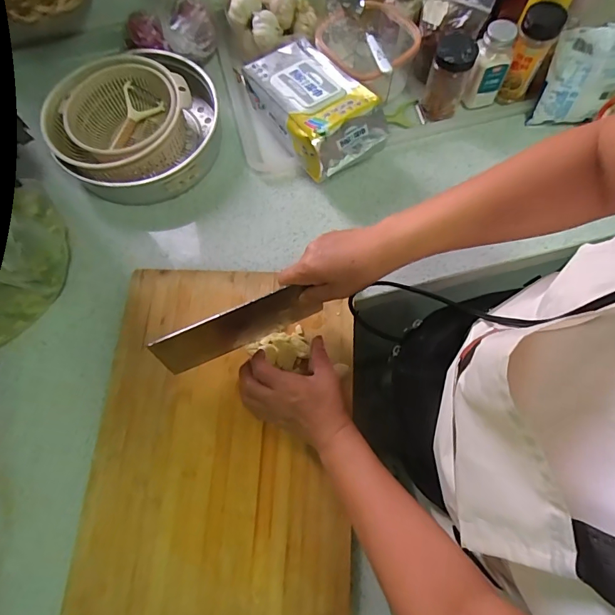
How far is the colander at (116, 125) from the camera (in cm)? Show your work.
Endpoints: (42, 106), (191, 106)
Real size ≈ 23.2 cm
Size in pixels = 191 − 42 = 149 px
Focal length ≈ 400 px
Distance from the camera = focal length × real size ÷ size in pixels = 400 × 23.2 ÷ 149 = 62.3 cm
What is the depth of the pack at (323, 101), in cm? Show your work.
Endpoints: (274, 50), (359, 161)
Real size ≈ 21.2 cm
Size in pixels = √((359 − 274)² + (161 − 50)²) = 140 px
Distance from the camera = focal length × real size ÷ size in pixels = 400 × 21.2 ÷ 140 = 60.6 cm
